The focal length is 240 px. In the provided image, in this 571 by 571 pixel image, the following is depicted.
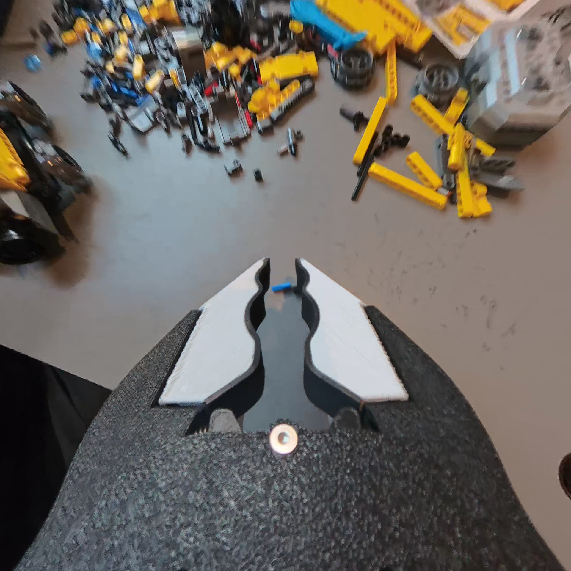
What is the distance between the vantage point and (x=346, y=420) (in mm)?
58

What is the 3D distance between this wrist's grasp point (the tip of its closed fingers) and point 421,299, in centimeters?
12.3

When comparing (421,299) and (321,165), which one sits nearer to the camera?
(421,299)

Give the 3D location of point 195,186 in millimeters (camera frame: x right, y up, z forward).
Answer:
(-83, 93, 223)

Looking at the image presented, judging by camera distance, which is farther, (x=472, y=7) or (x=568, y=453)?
(x=472, y=7)

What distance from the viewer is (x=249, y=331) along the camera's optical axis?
85 millimetres

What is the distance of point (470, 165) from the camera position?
20.2cm

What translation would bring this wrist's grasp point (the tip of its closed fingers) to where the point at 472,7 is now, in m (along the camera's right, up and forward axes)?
(0.195, 0.275, 0.096)

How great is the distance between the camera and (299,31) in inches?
9.82

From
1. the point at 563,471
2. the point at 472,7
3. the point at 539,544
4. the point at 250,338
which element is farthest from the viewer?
the point at 472,7

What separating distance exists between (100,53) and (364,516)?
0.405 m

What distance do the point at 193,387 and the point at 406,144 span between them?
0.852 ft

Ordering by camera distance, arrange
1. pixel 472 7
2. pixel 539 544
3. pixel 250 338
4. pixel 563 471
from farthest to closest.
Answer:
pixel 472 7
pixel 563 471
pixel 250 338
pixel 539 544

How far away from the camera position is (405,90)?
235mm

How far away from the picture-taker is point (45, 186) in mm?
199

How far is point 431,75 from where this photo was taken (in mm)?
225

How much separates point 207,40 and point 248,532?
0.366m

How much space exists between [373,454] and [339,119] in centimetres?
26.9

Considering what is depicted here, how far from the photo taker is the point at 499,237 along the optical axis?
8.05 inches

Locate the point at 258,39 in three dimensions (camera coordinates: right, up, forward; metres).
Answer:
(-0.028, 0.256, 0.249)

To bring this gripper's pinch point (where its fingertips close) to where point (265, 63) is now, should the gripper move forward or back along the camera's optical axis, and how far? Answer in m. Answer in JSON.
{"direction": "forward", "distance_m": 0.084}

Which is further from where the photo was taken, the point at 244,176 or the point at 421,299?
the point at 244,176

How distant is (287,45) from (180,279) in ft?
0.851

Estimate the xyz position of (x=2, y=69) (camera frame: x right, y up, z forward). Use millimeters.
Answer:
(-301, 230, 255)

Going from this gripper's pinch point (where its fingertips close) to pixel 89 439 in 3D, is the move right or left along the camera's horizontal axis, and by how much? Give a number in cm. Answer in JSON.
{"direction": "left", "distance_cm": 4.4}

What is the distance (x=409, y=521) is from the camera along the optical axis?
0.134ft

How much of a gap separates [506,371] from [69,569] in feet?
0.824
